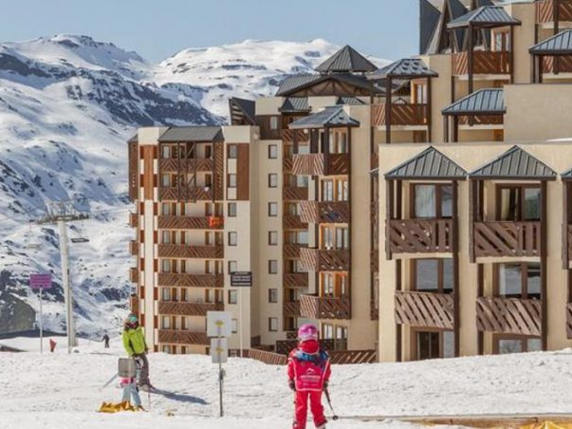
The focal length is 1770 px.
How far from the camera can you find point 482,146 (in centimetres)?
5742

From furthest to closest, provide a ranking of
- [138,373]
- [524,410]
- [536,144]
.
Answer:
1. [536,144]
2. [138,373]
3. [524,410]

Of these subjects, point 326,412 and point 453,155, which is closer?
point 326,412

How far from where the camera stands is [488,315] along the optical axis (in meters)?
57.0

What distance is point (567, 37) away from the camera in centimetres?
6617

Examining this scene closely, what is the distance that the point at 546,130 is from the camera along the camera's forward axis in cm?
6137

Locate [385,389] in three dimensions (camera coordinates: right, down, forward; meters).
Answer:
(2.43, 4.28, 43.33)

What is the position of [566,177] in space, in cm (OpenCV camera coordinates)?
(855, -111, 5397)

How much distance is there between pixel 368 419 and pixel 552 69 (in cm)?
3843

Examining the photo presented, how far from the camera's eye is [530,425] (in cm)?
3037

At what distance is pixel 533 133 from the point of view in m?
61.7

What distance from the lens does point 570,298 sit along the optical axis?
55.3 meters

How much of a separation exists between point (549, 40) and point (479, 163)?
11322 millimetres

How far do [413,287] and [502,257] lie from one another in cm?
558

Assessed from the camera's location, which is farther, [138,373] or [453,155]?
[453,155]

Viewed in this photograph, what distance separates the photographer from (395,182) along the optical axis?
61.1 metres

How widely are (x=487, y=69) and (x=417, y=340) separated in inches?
727

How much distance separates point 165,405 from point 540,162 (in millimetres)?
16214

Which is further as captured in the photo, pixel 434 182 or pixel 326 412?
pixel 434 182

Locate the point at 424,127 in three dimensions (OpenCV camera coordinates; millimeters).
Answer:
(6032, -3780, 77206)

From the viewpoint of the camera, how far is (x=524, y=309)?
184 ft

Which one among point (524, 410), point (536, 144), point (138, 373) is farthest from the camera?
point (536, 144)

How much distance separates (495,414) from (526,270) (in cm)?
2429
